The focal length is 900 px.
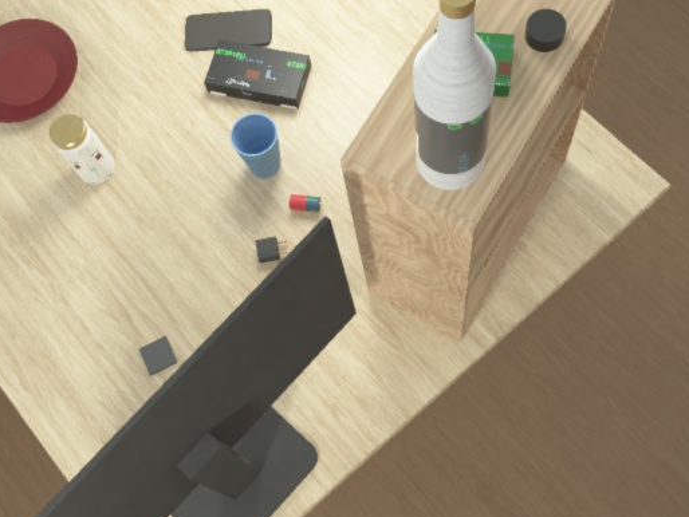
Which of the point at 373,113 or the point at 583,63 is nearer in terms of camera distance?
the point at 373,113

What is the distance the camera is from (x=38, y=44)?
1670 mm

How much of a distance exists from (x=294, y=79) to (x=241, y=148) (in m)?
0.163

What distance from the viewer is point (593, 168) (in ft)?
4.881

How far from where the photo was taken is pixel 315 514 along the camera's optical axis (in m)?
2.219

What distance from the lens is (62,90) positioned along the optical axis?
1.615 meters

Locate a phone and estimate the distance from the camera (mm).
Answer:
(228, 28), 1640 mm

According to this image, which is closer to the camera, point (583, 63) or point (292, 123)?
point (583, 63)

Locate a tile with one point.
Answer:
(158, 355)

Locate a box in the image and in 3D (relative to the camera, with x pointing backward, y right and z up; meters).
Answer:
[258,74], at (-1.568, -0.151, 0.322)

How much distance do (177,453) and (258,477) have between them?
0.987 feet

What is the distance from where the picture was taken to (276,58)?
157.6cm

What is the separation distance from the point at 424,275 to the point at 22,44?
0.950 metres

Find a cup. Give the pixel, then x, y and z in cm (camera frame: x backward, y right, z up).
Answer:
[256,139], at (-151.9, -14.9, 20.1)

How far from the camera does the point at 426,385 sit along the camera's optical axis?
4.556 ft

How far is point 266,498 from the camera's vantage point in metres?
1.342

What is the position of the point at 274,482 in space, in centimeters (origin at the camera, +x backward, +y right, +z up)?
(-134.9, -10.6, -33.8)

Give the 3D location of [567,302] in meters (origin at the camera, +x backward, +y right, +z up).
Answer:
(-2.346, 0.583, -0.114)

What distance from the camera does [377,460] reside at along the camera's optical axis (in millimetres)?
2251

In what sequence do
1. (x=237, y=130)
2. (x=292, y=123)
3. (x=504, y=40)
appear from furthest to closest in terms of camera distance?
(x=292, y=123) > (x=237, y=130) > (x=504, y=40)

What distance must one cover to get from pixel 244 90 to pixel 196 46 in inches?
6.04
